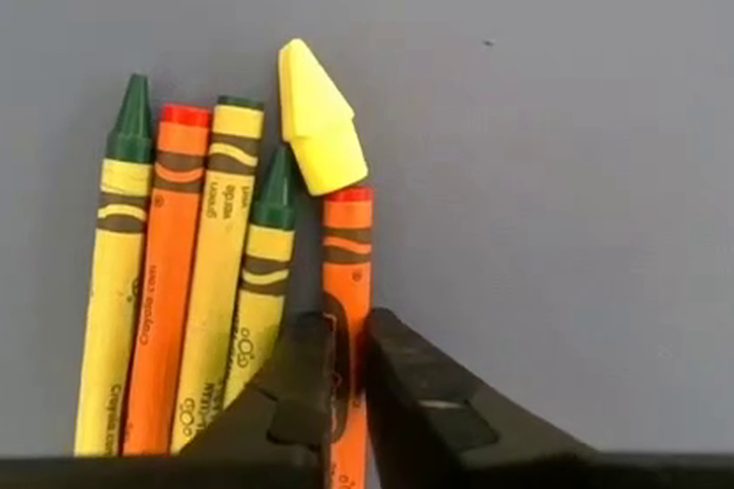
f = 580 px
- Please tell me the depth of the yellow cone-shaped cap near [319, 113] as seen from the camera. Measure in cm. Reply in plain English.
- The yellow cone-shaped cap near [319, 113] has a depth from the camera of 9.4 cm.
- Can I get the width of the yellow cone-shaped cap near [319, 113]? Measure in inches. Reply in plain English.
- The width across the yellow cone-shaped cap near [319, 113] works out to 0.5 in.
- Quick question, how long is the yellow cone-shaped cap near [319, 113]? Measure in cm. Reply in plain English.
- In the real world, the longest dimension of the yellow cone-shaped cap near [319, 113] is about 2.5 cm.
